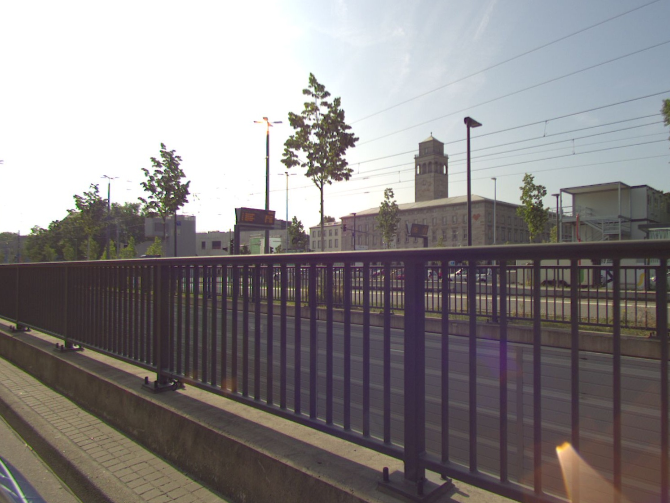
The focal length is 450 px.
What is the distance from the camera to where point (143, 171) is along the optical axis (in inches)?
793

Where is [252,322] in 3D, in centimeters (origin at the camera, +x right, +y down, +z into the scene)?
(-226, 190, 1248)

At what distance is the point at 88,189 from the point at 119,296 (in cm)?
2621

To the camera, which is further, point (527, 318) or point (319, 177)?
point (319, 177)

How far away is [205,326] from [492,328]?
959 centimetres

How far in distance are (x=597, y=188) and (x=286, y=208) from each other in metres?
38.9

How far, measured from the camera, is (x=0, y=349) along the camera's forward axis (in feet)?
23.2

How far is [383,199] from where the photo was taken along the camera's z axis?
30973mm

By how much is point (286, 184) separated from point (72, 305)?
193ft

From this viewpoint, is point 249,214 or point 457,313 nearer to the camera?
point 457,313

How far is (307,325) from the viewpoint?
1086 cm

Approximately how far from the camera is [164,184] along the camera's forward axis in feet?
64.0

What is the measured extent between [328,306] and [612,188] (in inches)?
1420

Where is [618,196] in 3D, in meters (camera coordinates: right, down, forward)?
(23.18, -4.41, 35.13)

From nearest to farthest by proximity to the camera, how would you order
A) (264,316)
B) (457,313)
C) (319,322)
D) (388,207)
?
(457,313), (319,322), (264,316), (388,207)

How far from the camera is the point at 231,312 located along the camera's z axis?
1326 cm

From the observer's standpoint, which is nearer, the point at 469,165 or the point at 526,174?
the point at 469,165

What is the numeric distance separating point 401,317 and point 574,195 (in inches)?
1513

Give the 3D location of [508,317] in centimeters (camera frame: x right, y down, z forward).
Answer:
(298, 110, 750)

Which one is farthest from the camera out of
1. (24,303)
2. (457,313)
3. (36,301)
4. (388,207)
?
(388,207)

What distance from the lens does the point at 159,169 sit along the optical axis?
20.3 metres

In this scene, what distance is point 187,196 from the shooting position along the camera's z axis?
813 inches

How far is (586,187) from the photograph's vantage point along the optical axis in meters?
37.1
